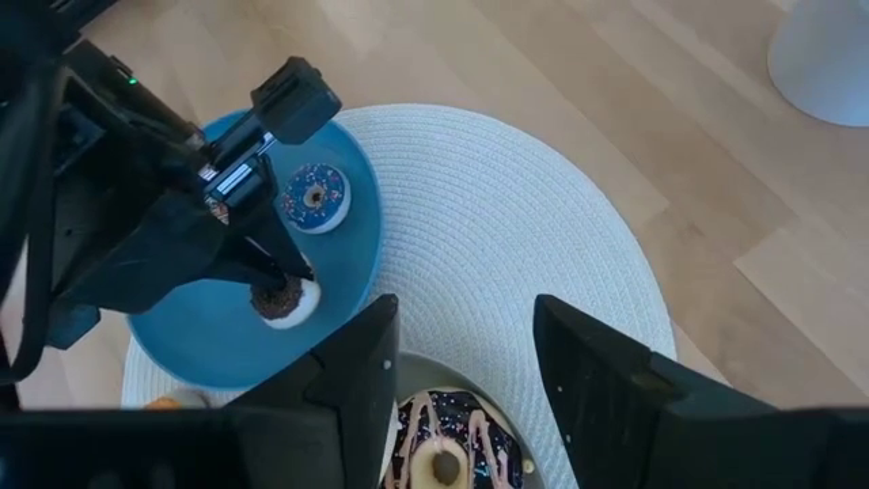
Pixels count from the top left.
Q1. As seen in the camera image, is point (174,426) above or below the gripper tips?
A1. below

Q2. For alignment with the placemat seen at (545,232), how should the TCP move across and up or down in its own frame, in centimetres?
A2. right 6.0, down 3.8

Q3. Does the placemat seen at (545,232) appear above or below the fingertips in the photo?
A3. above

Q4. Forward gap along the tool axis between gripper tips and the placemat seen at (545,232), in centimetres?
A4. 17.4

